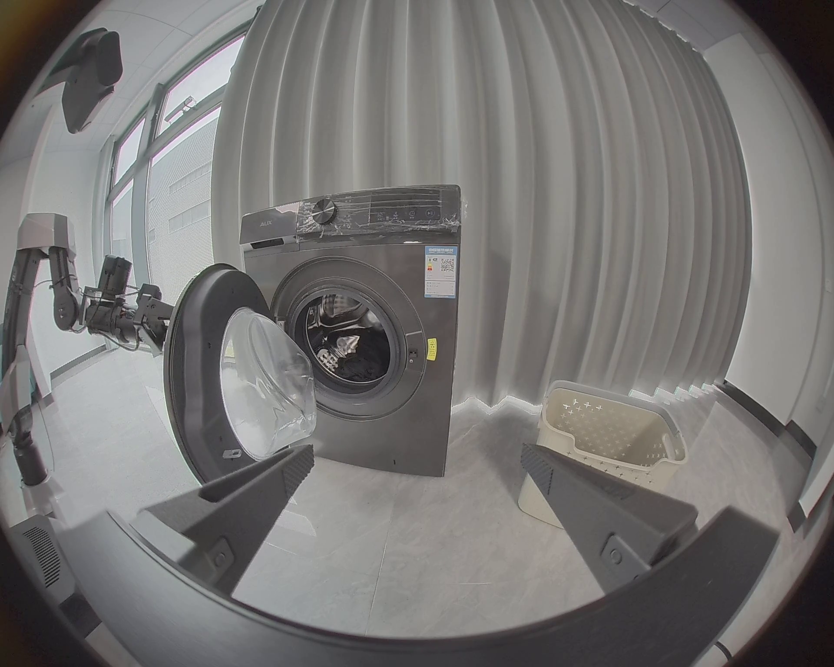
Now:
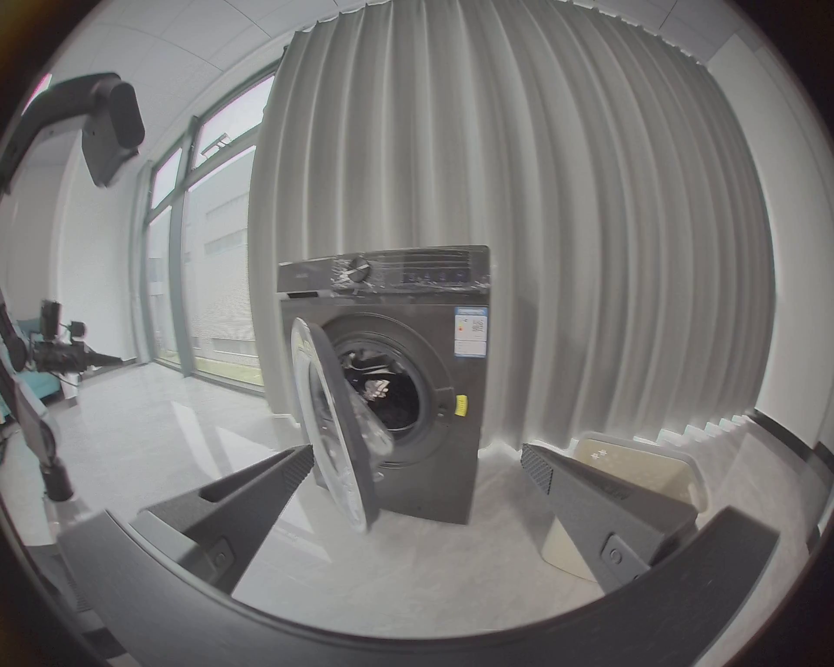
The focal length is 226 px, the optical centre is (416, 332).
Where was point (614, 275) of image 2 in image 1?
[587, 234]
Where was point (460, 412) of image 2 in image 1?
[431, 356]
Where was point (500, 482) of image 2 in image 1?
[474, 435]
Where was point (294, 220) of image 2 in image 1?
[260, 176]
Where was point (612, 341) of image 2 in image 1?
[583, 299]
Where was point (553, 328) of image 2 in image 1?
[525, 283]
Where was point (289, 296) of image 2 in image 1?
[253, 246]
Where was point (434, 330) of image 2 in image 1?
[403, 271]
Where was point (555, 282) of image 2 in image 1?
[528, 237]
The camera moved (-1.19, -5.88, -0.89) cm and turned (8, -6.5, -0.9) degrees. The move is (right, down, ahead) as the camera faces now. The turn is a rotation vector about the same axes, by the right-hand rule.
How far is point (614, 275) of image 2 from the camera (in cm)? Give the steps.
Match in image 1: (587, 234)
Lens distortion: too large to triangulate
Depth ≈ 71.7 cm
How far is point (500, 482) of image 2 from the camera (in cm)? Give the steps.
Match in image 1: (474, 435)
Lens distortion: too large to triangulate
Depth ≈ 78.0 cm
